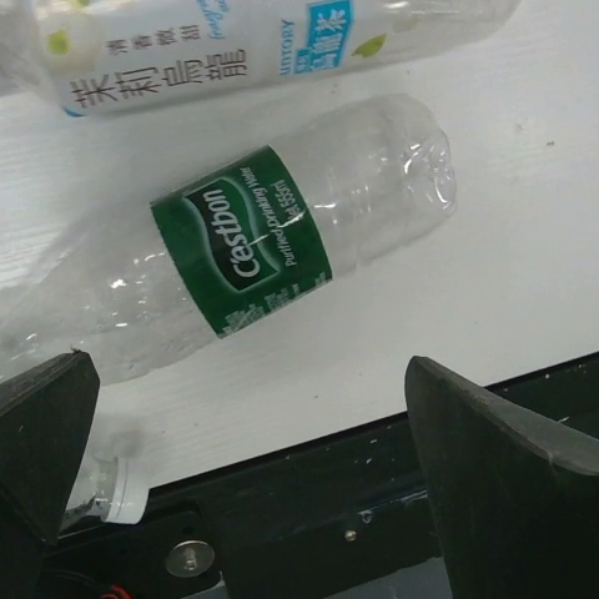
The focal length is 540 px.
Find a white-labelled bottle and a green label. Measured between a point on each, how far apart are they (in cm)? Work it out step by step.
White-labelled bottle: at (204, 50), depth ≈ 17.6 cm
Green label: at (242, 243), depth ≈ 20.3 cm
Offset across the image ≈ 6.1 cm
Depth offset = 20.3 - 17.6 = 2.7 cm
Distance = √(offset across the image² + depth offset²) = √(6.1² + 2.7²) = 6.7 cm
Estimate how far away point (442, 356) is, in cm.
32.5
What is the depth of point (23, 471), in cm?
10.7
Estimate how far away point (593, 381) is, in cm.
36.2
